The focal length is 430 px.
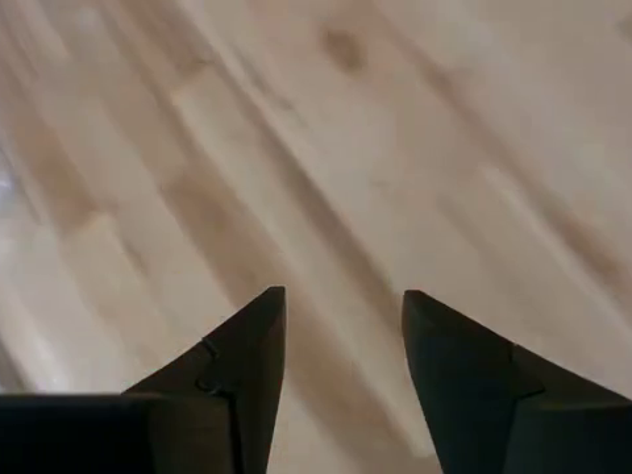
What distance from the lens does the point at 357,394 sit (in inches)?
9.88

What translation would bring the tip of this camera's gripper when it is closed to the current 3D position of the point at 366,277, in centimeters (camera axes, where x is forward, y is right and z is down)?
(14.5, 2.1, 0.4)

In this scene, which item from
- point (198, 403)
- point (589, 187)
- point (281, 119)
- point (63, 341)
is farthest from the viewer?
point (63, 341)

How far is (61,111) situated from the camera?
31.2 cm

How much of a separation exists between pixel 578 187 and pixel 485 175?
0.161 feet

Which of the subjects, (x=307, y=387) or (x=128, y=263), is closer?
(x=307, y=387)

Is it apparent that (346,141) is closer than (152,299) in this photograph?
Yes

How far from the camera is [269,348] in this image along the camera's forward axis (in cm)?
7.6

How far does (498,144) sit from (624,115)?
0.066 m

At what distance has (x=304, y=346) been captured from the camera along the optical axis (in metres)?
0.260

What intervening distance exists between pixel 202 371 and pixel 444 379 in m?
0.046

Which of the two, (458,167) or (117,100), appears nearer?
(458,167)

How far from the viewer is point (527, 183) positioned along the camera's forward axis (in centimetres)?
23.8

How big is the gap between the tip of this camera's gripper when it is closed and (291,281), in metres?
0.157

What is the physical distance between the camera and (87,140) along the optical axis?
12.02 inches

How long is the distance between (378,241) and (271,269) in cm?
6.9

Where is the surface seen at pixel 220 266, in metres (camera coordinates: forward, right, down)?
(0.276, -0.062, 0.019)

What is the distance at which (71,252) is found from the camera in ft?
0.990

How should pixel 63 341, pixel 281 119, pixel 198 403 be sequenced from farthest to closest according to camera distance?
pixel 63 341 → pixel 281 119 → pixel 198 403

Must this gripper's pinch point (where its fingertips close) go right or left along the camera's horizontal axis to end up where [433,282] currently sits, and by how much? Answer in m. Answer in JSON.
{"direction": "right", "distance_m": 0.059}

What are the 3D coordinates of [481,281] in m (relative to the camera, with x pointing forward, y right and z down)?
(0.240, 0.093, 0.025)

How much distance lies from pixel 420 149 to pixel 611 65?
111mm

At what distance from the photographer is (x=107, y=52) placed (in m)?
0.307

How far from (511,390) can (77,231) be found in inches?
12.36

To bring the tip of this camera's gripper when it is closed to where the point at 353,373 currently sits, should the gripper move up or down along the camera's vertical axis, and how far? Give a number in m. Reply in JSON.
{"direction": "down", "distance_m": 0.061}

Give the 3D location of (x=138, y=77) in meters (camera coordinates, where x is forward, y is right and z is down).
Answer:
(0.299, -0.125, -0.113)

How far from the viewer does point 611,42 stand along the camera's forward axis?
0.234 metres
